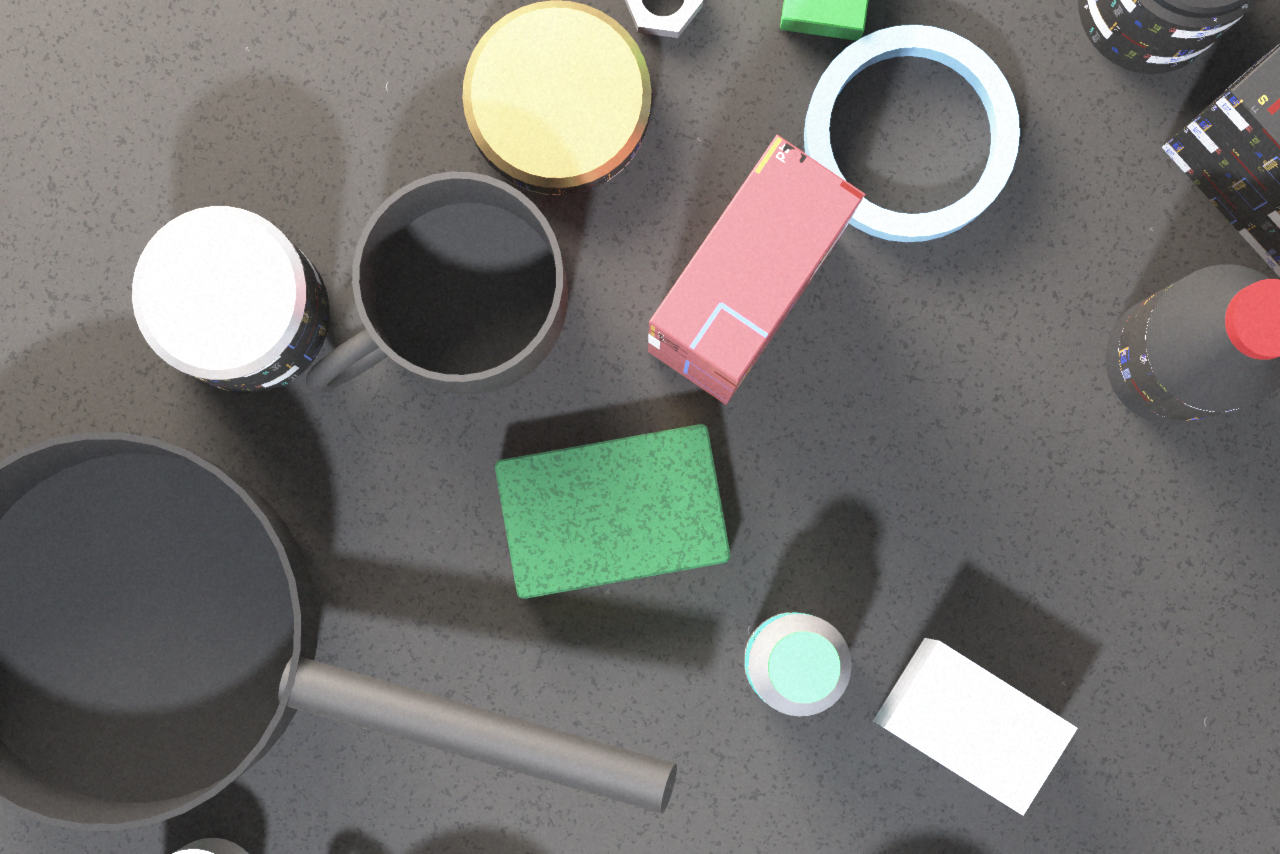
how far apart the block at pixel (975, 724) and the bottle at pixel (797, 663)
[m] Roughly is fine. about 0.1 m
From where this photo was taken, how far away is the can at pixel (557, 97)? [m] Roughly is fine. about 1.4 m
How far apart are the can at pixel (557, 97) and the sponge at pixel (612, 511) in real space, point to point? [m] Roughly is fine. about 0.2 m
Can you tell how far the bottle at pixel (797, 663) is from the camera? [m] Roughly is fine. about 1.3 m
If you stretched a string from pixel (131, 728) straight to pixel (1146, 311), how long would it be? [m] Roughly is fine. about 0.5 m
Find the distance between the sponge at pixel (612, 511) and the camera. [m] Roughly is fine. about 1.4 m
Estimate how far from the lens the block at pixel (975, 724) is. [m] Roughly is fine. about 1.4 m
